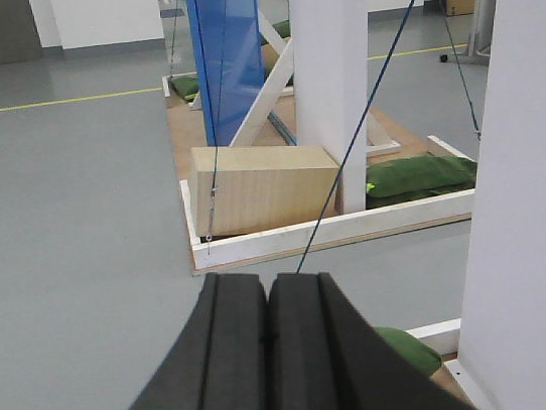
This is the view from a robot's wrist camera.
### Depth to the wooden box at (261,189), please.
167 centimetres.

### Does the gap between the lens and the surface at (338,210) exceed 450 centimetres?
No.

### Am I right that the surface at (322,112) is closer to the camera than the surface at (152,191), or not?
Yes.

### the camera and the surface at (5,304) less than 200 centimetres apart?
Yes.

